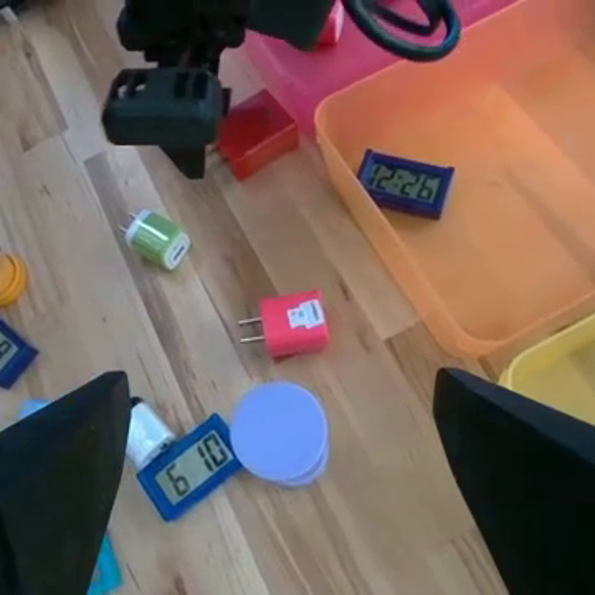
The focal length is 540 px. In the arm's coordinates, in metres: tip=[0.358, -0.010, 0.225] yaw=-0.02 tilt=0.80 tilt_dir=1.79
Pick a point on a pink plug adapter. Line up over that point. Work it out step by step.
Pink plug adapter: at (291, 324)
Going straight down, the gripper lands at: (351, 483)
Offset right in the picture ≈ -0.027 m
Offset up in the picture ≈ 0.089 m
Picture right, in the arm's axes = (cos(yaw), sin(yaw)) = (cos(-0.02), sin(-0.02)) = (1.000, -0.020)
Picture up, in the arm's axes = (-sin(yaw), cos(yaw)) = (0.020, 1.000)
Move = offset right * picture right + offset up * picture up = -0.027 * (1.000, -0.020) + 0.089 * (0.020, 1.000) = (-0.025, 0.090) m
Target = tip + move = (0.358, -0.010) + (-0.025, 0.090) = (0.333, 0.080) m
Distance to move = sqrt((-0.025)^2 + 0.090^2) = 0.093 m
Already lined up (within 0.02 m)? 0.093 >= 0.02, so no
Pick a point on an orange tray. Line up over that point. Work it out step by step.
Orange tray: at (562, 197)
Going straight down, the gripper lands at: (351, 483)
Offset right in the picture ≈ 0.154 m
Offset up in the picture ≈ 0.181 m
Picture right, in the arm's axes = (cos(yaw), sin(yaw)) = (cos(-0.02), sin(-0.02)) = (1.000, -0.020)
Picture up, in the arm's axes = (-sin(yaw), cos(yaw)) = (0.020, 1.000)
Move = offset right * picture right + offset up * picture up = 0.154 * (1.000, -0.020) + 0.181 * (0.020, 1.000) = (0.158, 0.178) m
Target = tip + move = (0.358, -0.010) + (0.158, 0.178) = (0.516, 0.168) m
Distance to move = sqrt(0.158^2 + 0.178^2) = 0.238 m
Already lined up (within 0.02 m)? 0.238 >= 0.02, so no
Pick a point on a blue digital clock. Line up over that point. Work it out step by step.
Blue digital clock: at (192, 466)
Going straight down, the gripper lands at: (351, 483)
Offset right in the picture ≈ -0.093 m
Offset up in the picture ≈ 0.010 m
Picture right, in the arm's axes = (cos(yaw), sin(yaw)) = (cos(-0.02), sin(-0.02)) = (1.000, -0.020)
Picture up, in the arm's axes = (-sin(yaw), cos(yaw)) = (0.020, 1.000)
Move = offset right * picture right + offset up * picture up = -0.093 * (1.000, -0.020) + 0.010 * (0.020, 1.000) = (-0.093, 0.012) m
Target = tip + move = (0.358, -0.010) + (-0.093, 0.012) = (0.265, 0.002) m
Distance to move = sqrt((-0.093)^2 + 0.012^2) = 0.094 m
Already lined up (within 0.02 m)? 0.094 >= 0.02, so no
